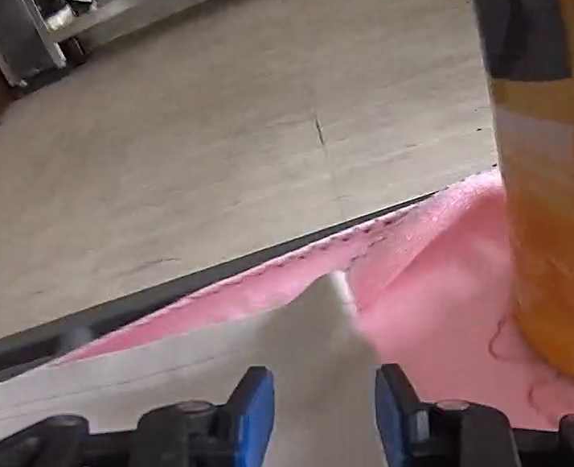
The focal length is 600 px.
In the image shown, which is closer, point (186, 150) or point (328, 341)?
point (328, 341)

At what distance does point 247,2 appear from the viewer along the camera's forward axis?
71.50 inches

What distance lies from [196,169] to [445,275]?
0.92 meters

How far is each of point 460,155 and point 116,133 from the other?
86.3cm

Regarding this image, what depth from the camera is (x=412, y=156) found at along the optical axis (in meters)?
0.93

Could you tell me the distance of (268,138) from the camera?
112.1cm

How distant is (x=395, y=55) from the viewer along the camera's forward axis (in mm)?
1225

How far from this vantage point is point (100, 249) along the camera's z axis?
103.1 centimetres

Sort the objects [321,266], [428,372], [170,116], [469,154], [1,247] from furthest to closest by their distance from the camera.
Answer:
[170,116] > [1,247] > [469,154] > [321,266] > [428,372]

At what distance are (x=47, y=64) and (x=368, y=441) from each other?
79.09 inches

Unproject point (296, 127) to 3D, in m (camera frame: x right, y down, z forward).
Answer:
(0.016, -0.198, 1.116)

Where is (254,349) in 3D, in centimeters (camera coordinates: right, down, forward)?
(-1.4, 4.8, 25.0)

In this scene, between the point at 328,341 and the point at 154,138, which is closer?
the point at 328,341

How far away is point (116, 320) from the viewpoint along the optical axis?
294 mm

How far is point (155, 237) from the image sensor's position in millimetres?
996

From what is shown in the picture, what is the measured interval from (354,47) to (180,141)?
0.44 m

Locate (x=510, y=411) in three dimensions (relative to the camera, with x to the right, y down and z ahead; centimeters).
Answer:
(7.8, 6.3, 19.6)

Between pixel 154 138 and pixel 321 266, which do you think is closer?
pixel 321 266

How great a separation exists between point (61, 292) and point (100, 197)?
0.870 ft

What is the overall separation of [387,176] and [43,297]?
0.61 m

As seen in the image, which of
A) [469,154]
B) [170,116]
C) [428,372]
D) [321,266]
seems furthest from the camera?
[170,116]

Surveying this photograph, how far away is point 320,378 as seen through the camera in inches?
8.90

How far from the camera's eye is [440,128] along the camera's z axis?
960 millimetres
